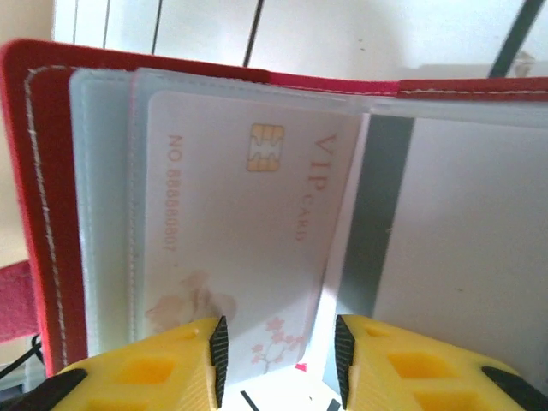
Left/right offset of the pale VIP credit card @ column 247, row 222 with respect to the end effector in mm? Use a full sentence.
=> Taken left-right from the claw, the pale VIP credit card @ column 247, row 222 is located 9 millimeters to the left.
To point directly at the red card holder @ column 34, row 172, which way does the arm need to shift in the wrist camera view, upward or downward? Use a full sentence.
=> In the camera picture, the jaws need to travel toward the red card holder @ column 34, row 172 by going up.
In the hand cam, gripper up or down to aim squarely at the pale VIP credit card @ column 247, row 222? Use a full sentence.
=> Seen from the hand camera, aiming at the pale VIP credit card @ column 247, row 222 calls for a shift up.
What's the distance from my viewpoint to the pale VIP credit card @ column 247, row 222 in mm? Use a full sentence.
=> Seen from the camera, the pale VIP credit card @ column 247, row 222 lies at a depth of 87 millimeters.
